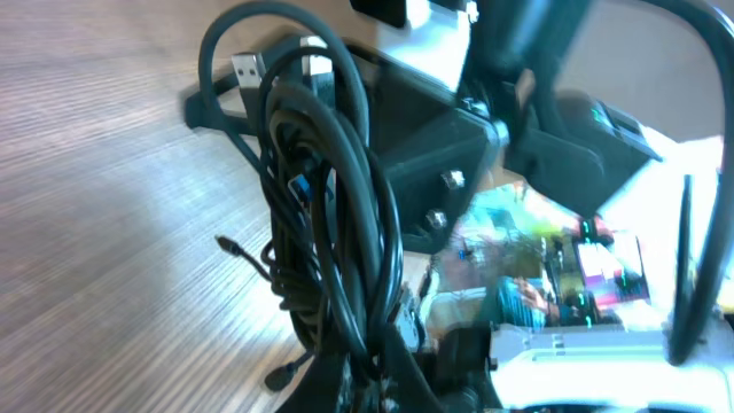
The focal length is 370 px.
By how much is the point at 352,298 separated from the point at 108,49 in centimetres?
30.0

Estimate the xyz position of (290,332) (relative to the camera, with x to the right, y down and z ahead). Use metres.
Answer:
(-0.078, 0.126, 0.375)

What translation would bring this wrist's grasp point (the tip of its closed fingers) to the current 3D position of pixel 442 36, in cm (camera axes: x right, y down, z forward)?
(3.4, -11.1, 7.2)

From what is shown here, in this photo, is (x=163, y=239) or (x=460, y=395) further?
(x=460, y=395)

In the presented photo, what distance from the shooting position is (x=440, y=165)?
0.477 ft

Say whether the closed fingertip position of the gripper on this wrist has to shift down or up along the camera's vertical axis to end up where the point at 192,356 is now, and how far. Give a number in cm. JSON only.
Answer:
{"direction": "down", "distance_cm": 8.1}

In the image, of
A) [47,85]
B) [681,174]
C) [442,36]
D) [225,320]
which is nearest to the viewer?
[442,36]

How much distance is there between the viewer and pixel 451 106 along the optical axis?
0.157m

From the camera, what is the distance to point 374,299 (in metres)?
0.094

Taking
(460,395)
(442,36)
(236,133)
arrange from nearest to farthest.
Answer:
(442,36), (236,133), (460,395)

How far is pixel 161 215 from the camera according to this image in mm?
286

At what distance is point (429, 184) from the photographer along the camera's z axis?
5.93 inches

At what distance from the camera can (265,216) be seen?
0.378 m

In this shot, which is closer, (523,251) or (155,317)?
(155,317)

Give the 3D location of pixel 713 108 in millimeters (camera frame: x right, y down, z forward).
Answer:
(618, -177, 657)

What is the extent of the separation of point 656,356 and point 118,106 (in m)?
0.468

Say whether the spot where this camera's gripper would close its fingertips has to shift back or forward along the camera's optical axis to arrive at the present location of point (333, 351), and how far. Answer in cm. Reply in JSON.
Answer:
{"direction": "back", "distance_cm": 2.1}

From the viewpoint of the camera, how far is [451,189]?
6.01 inches

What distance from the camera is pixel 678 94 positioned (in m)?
0.666

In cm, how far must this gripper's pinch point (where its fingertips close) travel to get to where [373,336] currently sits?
0.5

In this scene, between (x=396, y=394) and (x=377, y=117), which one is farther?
(x=377, y=117)

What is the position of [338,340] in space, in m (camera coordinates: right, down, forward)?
(-0.006, 0.029, 0.081)

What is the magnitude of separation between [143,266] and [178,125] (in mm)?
122

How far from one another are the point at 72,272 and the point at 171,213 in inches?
3.07

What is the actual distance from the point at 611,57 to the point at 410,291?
0.565m

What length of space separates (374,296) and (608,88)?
31.18 inches

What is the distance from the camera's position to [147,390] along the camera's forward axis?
0.252 metres
